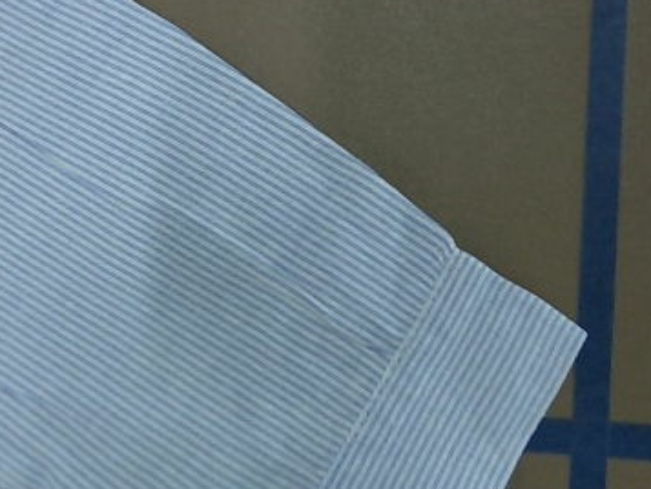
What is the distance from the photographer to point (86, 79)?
251 mm

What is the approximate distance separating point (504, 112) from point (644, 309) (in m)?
0.068

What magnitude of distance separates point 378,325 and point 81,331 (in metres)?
0.085

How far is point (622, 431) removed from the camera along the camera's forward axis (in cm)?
23.2

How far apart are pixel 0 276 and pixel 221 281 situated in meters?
0.065

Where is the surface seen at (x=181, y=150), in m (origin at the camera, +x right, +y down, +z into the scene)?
(-0.041, -0.027, 0.243)

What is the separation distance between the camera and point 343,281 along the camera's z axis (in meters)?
0.235

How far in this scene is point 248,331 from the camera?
23.8 centimetres

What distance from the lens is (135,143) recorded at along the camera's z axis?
0.245 m

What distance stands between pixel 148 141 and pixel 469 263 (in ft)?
0.322

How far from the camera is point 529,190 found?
23.8cm

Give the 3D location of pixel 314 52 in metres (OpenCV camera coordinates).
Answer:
(-0.003, -0.056, 0.247)

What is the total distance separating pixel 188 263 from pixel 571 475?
0.122 meters

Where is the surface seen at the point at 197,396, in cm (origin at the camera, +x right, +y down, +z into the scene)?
(-3.6, 4.3, 23.7)

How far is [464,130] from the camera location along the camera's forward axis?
0.792 ft

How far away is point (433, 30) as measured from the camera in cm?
24.4

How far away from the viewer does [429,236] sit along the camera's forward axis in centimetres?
23.7
